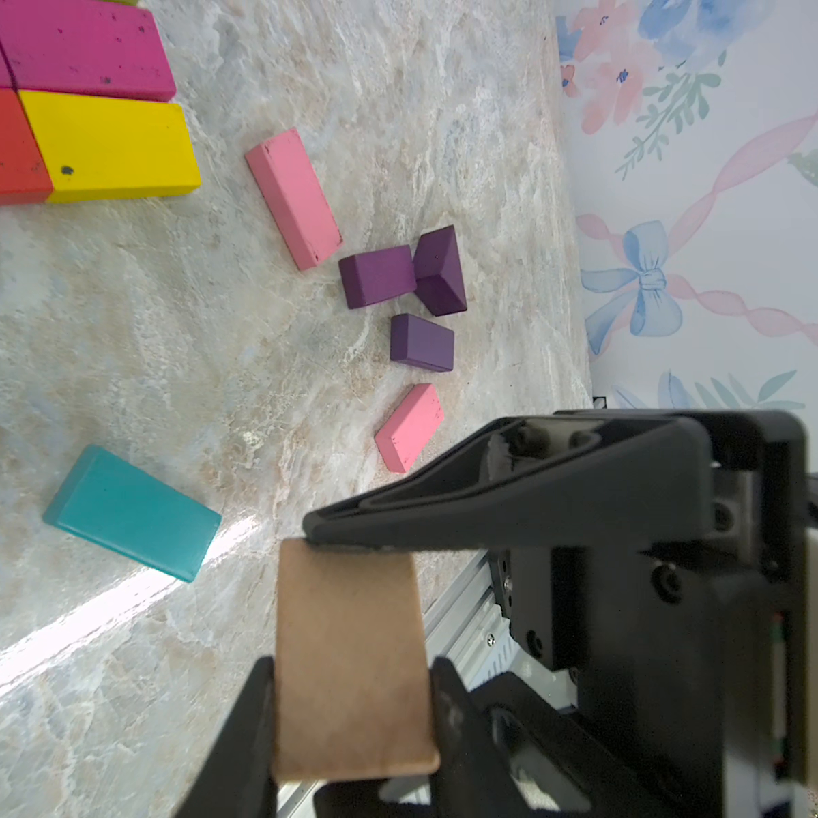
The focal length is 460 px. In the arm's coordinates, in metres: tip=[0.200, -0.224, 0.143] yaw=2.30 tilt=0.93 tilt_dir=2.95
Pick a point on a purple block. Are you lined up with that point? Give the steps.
Purple block: at (440, 282)
Spot straight below the gripper: (355, 675)
Offset right in the picture ≈ 0.202 m
Offset up in the picture ≈ 0.147 m
Picture right, in the arm's axes = (cos(yaw), sin(yaw)) = (cos(2.30), sin(2.30)) = (-0.666, 0.746)
Picture up, in the arm's axes = (-sin(yaw), cos(yaw)) = (-0.746, -0.666)
Move = offset right · picture right + offset up · picture up = 0.202 · (-0.666, 0.746) + 0.147 · (-0.746, -0.666) = (-0.244, 0.053) m
New position = tip + move = (0.200, -0.224) + (-0.244, 0.053) = (-0.044, -0.171) m
Distance to move = √((-0.244)² + 0.053²) = 0.250 m
Lined up (within 0.02 m)? 0.250 ≥ 0.02, so no
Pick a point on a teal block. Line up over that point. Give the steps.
Teal block: at (112, 506)
Spot straight below the gripper: (355, 675)
Offset right in the picture ≈ -0.007 m
Offset up in the picture ≈ 0.022 m
Picture right, in the arm's axes = (cos(yaw), sin(yaw)) = (cos(2.30), sin(2.30)) = (-0.666, 0.746)
Picture up, in the arm's axes = (-sin(yaw), cos(yaw)) = (-0.746, -0.666)
Move = offset right · picture right + offset up · picture up = -0.007 · (-0.666, 0.746) + 0.022 · (-0.746, -0.666) = (-0.012, -0.020) m
New position = tip + move = (0.200, -0.224) + (-0.012, -0.020) = (0.188, -0.244) m
Distance to move = √((-0.012)² + (-0.020)²) = 0.023 m
Lined up already (within 0.02 m)? 0.023 ≥ 0.02, so no
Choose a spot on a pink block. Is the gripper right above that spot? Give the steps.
Pink block: at (280, 162)
Spot straight below the gripper: (355, 675)
Offset right in the picture ≈ 0.067 m (measured parallel to the ground, though from here the point appears left of the landing spot)
Offset up in the picture ≈ 0.174 m
Picture right, in the arm's axes = (cos(yaw), sin(yaw)) = (cos(2.30), sin(2.30)) = (-0.666, 0.746)
Picture up, in the arm's axes = (-sin(yaw), cos(yaw)) = (-0.746, -0.666)
Move = offset right · picture right + offset up · picture up = 0.067 · (-0.666, 0.746) + 0.174 · (-0.746, -0.666) = (-0.174, -0.066) m
New position = tip + move = (0.200, -0.224) + (-0.174, -0.066) = (0.026, -0.290) m
Distance to move = √((-0.174)² + (-0.066)²) = 0.186 m
Lined up (within 0.02 m)? 0.186 ≥ 0.02, so no
